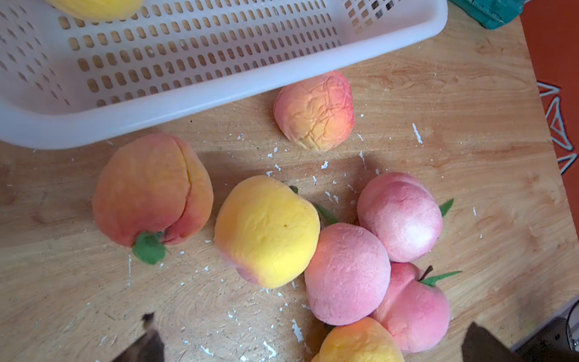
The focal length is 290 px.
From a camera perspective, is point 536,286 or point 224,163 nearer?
point 224,163

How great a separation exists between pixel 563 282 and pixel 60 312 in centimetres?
68.2

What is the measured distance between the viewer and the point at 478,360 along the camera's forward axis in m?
0.08

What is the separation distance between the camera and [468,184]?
1.317 ft

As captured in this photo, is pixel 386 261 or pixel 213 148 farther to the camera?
pixel 213 148

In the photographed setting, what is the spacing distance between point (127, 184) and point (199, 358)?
142 millimetres

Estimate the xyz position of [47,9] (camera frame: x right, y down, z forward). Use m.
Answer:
(-0.171, -0.114, 0.212)

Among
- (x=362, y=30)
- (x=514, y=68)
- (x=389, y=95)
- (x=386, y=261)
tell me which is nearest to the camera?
(x=386, y=261)

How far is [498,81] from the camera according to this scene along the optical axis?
482 mm

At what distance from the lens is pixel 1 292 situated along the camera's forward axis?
0.19 metres

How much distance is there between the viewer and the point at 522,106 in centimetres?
50.5

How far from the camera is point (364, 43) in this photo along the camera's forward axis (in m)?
0.21

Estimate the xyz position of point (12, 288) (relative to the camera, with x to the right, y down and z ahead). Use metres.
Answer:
(-0.175, 0.064, 0.190)

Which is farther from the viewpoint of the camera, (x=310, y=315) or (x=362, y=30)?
(x=362, y=30)

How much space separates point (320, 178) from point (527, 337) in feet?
1.31

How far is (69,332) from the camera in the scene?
19.7 centimetres

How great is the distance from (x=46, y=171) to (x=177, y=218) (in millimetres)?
104

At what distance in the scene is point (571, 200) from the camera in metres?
0.58

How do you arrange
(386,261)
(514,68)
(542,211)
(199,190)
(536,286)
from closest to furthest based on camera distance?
1. (199,190)
2. (386,261)
3. (536,286)
4. (542,211)
5. (514,68)

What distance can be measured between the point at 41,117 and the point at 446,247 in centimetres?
40.1

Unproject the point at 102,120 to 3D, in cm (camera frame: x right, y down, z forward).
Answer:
(-8.4, -2.6, 13.3)

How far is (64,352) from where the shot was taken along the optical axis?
0.20 m

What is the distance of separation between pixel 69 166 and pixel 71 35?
0.09 metres
